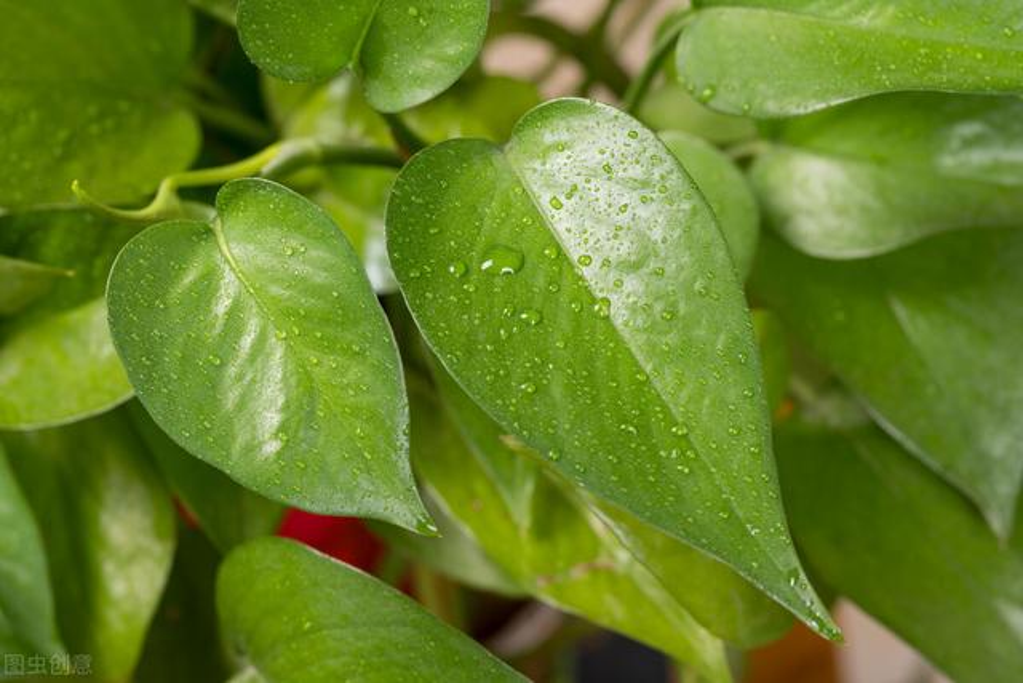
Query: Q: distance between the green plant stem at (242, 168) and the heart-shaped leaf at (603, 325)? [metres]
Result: 0.092 m.
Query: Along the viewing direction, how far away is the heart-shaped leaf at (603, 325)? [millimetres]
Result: 305 mm.
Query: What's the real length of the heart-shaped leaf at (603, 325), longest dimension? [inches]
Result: 3.8 in.
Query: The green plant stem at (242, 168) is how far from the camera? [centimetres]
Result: 36.3 cm.
